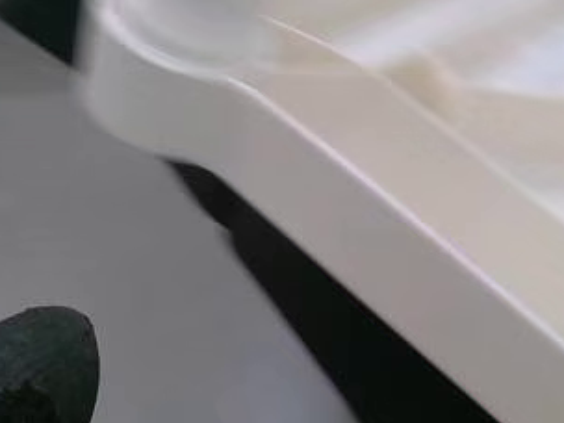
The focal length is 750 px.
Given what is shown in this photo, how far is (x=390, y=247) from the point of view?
17.7cm

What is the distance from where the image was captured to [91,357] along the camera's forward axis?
0.095 meters

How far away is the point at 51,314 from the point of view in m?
0.092

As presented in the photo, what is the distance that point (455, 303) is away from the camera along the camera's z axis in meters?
0.165

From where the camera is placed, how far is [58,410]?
0.271 ft

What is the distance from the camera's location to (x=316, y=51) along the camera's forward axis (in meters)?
0.221
